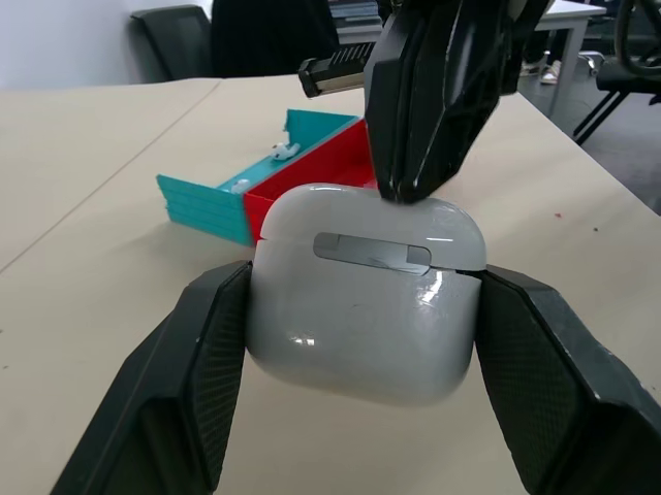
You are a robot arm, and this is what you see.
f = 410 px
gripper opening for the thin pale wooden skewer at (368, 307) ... Not in view
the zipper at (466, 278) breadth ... No zipper in this image
